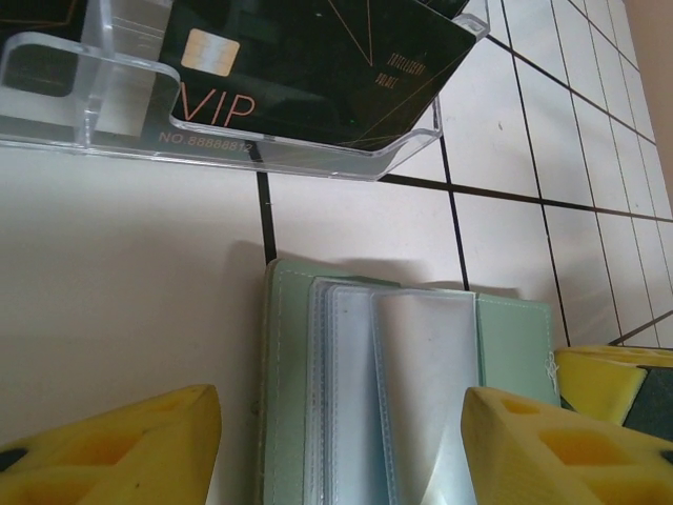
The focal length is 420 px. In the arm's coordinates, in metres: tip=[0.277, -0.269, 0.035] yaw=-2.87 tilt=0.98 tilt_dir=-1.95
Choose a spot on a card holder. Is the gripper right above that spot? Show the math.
Card holder: at (315, 400)
Going straight down, the gripper lands at: (291, 401)
Gap right in the image ≈ 0.007 m
Gap up in the image ≈ 0.000 m
Image right, in the arm's axes = (cos(yaw), sin(yaw)) = (cos(-2.87), sin(-2.87)) = (-0.963, -0.268)
Image up, in the arm's axes = (-sin(yaw), cos(yaw)) = (0.268, -0.963)
Move = gap right × image right + gap up × image up = 0.007 × (-0.963, -0.268) + 0.000 × (0.268, -0.963) = (-0.007, -0.002) m
New position = tip + move = (0.277, -0.269) + (-0.007, -0.002) = (0.270, -0.271) m
Distance to move = √((-0.007)² + (-0.002)²) = 0.007 m
Lined up (within 0.02 m)? 0.007 < 0.02, so yes
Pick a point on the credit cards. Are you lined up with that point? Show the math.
Credit cards: at (315, 63)
Going straight down, the gripper lands at: (291, 401)
Gap right in the image ≈ -0.013 m (measured in the arm's xy plane; from this camera angle, the point appears right of the landing spot)
Gap up in the image ≈ 0.081 m
Image right, in the arm's axes = (cos(yaw), sin(yaw)) = (cos(-2.87), sin(-2.87)) = (-0.963, -0.268)
Image up, in the arm's axes = (-sin(yaw), cos(yaw)) = (0.268, -0.963)
Move = gap right × image right + gap up × image up = -0.013 × (-0.963, -0.268) + 0.081 × (0.268, -0.963) = (0.034, -0.075) m
New position = tip + move = (0.277, -0.269) + (0.034, -0.075) = (0.311, -0.344) m
Distance to move = √(0.034² + (-0.075)²) = 0.082 m
Lined up (within 0.02 m)? 0.082 ≥ 0.02, so no
